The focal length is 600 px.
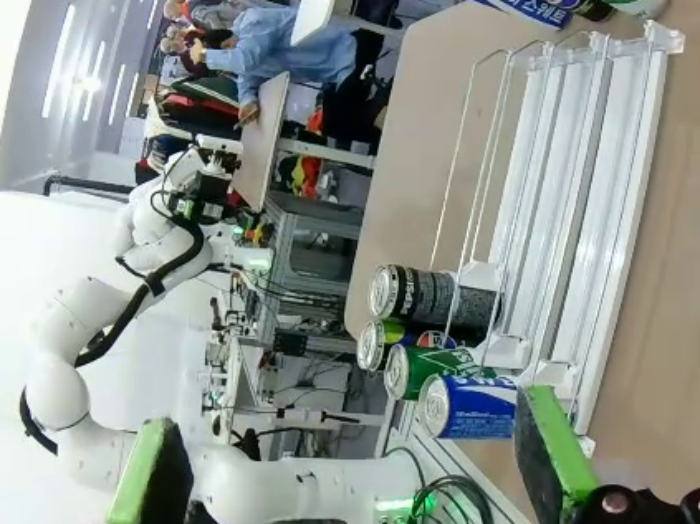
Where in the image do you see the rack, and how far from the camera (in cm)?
(573, 172), 55.8 cm

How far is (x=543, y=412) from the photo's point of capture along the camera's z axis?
12.8cm

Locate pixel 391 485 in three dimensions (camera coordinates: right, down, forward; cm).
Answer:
(7.0, 40.0, 102.5)

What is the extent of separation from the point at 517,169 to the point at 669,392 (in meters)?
0.325

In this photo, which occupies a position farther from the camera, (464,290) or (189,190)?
(189,190)

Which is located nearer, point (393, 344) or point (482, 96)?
point (393, 344)

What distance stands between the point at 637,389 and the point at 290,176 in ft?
12.517

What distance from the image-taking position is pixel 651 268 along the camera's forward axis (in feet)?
1.474

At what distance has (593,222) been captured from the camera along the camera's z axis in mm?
519

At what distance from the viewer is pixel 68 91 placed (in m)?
4.766

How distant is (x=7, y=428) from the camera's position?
371.9cm

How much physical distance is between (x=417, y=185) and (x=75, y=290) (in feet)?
2.007

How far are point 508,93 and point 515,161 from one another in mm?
103

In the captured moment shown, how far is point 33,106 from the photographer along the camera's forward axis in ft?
13.518

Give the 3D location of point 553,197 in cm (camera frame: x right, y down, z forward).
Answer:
(20.5, -6.5, 58.2)

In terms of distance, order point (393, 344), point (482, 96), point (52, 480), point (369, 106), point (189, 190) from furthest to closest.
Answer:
point (52, 480)
point (369, 106)
point (189, 190)
point (482, 96)
point (393, 344)

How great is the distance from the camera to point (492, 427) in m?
0.471

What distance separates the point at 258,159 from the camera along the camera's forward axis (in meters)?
2.626
